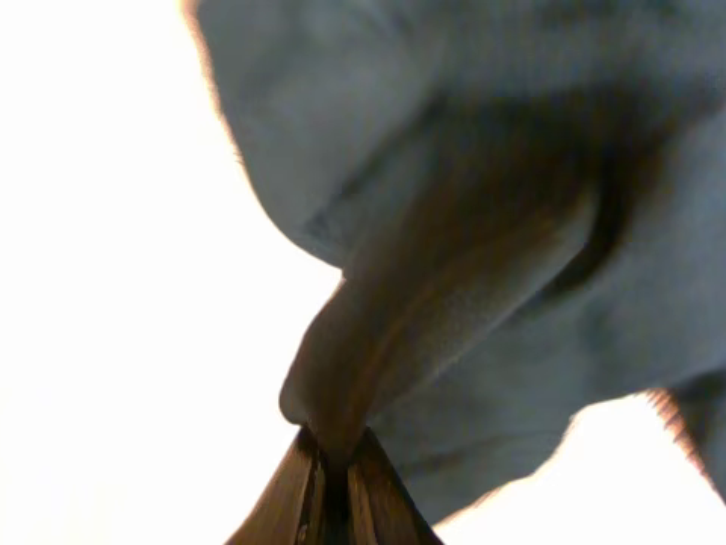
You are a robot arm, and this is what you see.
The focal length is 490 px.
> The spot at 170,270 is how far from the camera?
The depth is 21.8 cm.
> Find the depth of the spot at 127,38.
Looks like 19.9 cm.
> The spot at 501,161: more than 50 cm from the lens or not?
no
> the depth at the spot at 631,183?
I'd estimate 19.0 cm.
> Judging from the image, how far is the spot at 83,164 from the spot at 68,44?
5.0 cm or so.
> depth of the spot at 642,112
The camera is 18.6 cm from the spot at 642,112.
